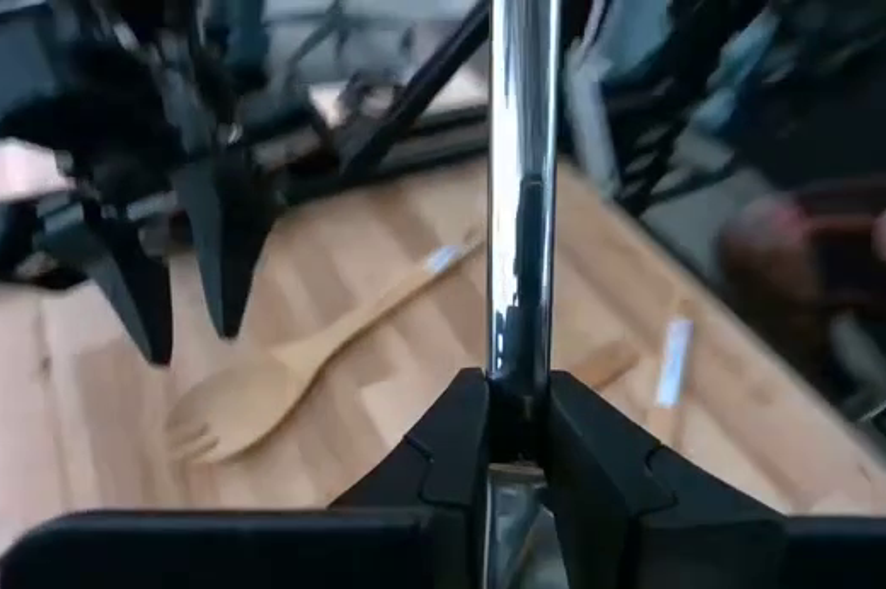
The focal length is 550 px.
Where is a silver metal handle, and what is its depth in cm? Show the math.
Pixel: (523, 70)
Edge pixels: (489, 203), (554, 204)
Span in the image = sqrt((554 - 489)**2 + (204 - 203)**2) = 65 px
Real span ~ 1.1 cm
Distance = focal length * real span / span in the image = 550 * 1.1 / 65 = 9.3 cm
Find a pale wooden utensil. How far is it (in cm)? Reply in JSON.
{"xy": [232, 409], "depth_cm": 37.0}
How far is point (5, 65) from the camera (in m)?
0.209
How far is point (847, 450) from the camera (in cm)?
41.0
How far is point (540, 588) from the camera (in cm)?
10.2
